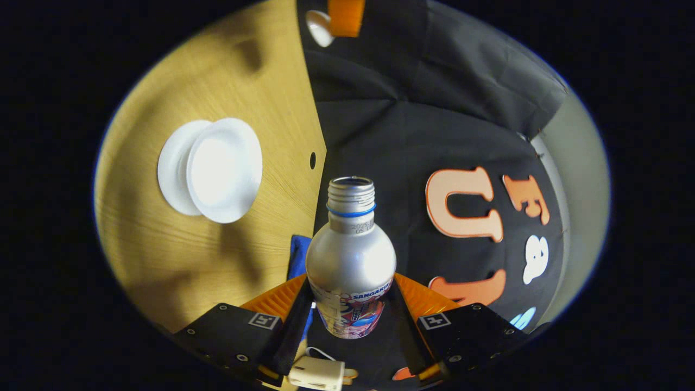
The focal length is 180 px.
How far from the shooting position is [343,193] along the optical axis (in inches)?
3.31

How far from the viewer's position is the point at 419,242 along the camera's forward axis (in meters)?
0.476

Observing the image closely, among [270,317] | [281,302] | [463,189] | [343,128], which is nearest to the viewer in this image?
[270,317]

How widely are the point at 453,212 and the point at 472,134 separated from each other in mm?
454

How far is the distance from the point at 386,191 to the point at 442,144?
33.7 cm

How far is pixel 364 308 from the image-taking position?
94 mm

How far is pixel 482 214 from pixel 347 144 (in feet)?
1.933

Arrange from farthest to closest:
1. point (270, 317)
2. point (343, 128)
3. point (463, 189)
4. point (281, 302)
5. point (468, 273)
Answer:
point (343, 128) > point (463, 189) > point (468, 273) > point (281, 302) > point (270, 317)

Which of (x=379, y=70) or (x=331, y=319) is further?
(x=379, y=70)

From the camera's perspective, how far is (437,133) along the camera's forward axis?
616 millimetres

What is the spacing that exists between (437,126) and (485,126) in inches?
12.42

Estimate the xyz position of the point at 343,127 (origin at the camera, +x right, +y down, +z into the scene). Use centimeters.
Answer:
(-2.5, -35.6, 69.7)

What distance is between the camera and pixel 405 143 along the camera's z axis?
625 millimetres

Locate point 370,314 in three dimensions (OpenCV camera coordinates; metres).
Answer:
(0.015, 0.093, 0.101)

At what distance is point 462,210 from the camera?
49.1 centimetres

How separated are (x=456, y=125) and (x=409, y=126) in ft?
0.795

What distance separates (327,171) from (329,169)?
0.011 m

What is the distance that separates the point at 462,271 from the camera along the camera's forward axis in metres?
0.403

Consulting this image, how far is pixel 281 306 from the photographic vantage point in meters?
0.084

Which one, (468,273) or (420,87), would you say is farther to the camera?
(420,87)

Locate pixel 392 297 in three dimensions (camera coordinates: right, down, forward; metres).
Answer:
(0.031, 0.080, 0.107)

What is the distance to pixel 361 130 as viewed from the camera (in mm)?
683
